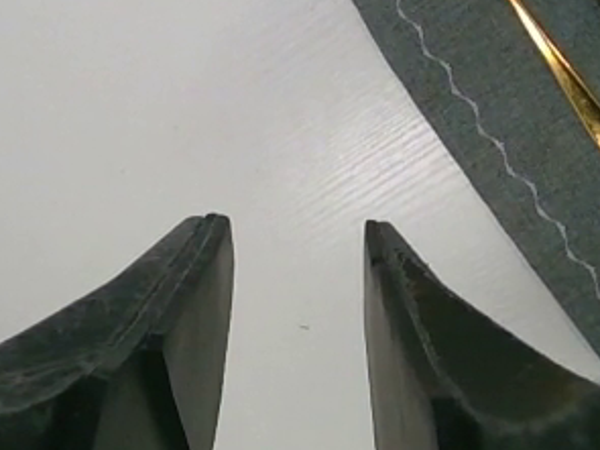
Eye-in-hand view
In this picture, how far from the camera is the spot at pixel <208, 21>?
15.9 inches

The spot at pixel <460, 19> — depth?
14.1 inches

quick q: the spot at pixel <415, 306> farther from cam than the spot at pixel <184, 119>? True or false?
False

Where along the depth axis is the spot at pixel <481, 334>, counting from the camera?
3.6 inches

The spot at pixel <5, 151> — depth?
17.9 inches

